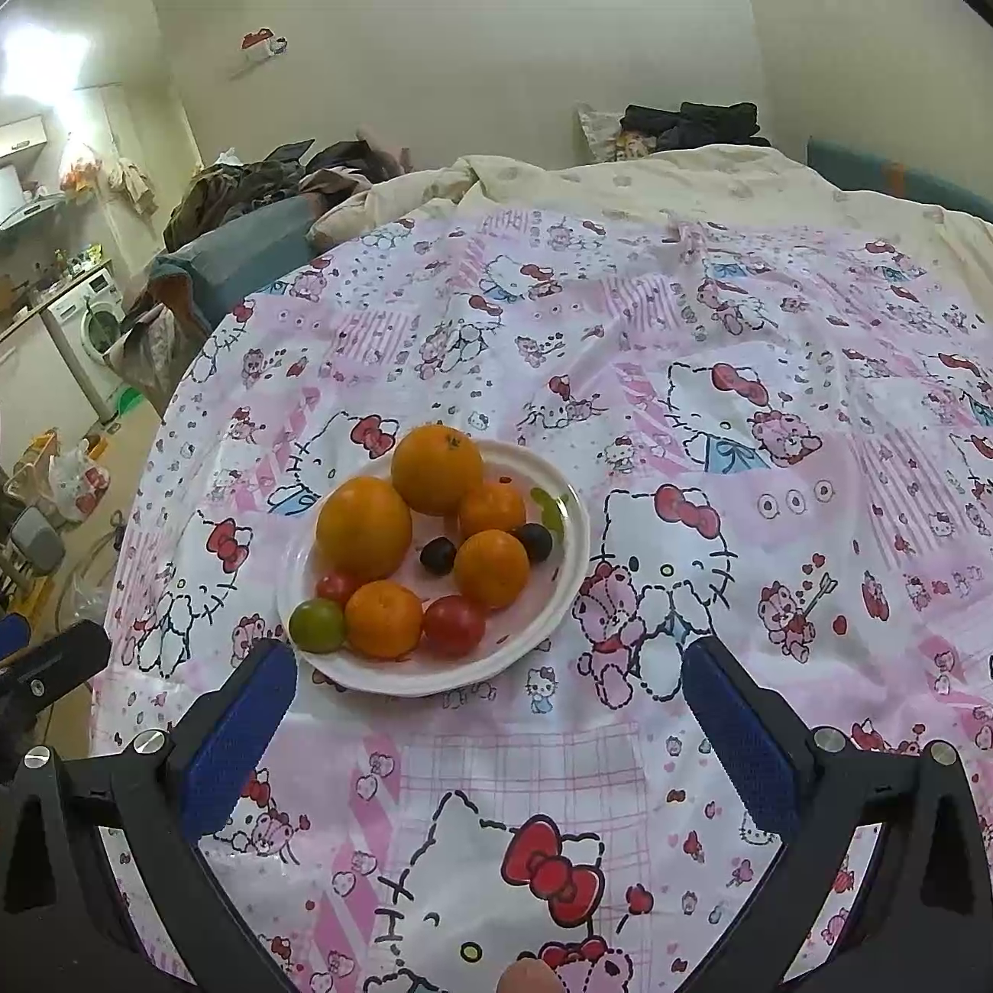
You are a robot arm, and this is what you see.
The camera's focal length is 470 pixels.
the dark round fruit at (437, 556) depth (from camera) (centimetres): 29.0
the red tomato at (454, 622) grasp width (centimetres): 3.4
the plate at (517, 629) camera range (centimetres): 24.7
